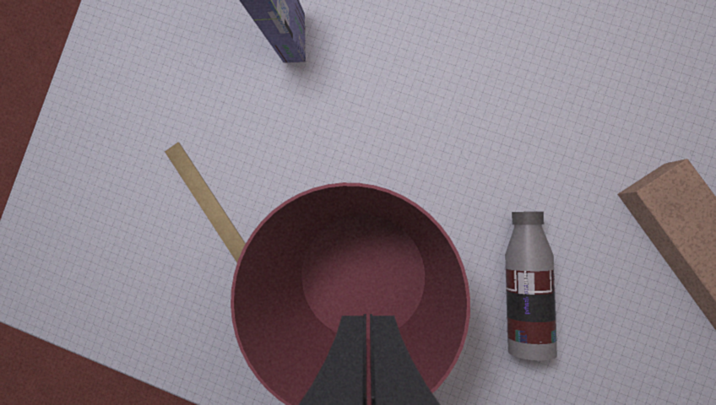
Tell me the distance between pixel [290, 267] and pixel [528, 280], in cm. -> Around 23.3 cm
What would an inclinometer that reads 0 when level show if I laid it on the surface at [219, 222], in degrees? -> Around 0 degrees
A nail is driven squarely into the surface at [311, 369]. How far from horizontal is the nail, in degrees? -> Around 7 degrees
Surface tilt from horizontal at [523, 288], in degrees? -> Around 32 degrees
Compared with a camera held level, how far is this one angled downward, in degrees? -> Around 85 degrees
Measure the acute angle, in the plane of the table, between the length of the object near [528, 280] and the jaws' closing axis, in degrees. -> Around 90 degrees
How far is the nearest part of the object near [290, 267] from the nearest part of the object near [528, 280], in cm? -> Around 7.1 cm
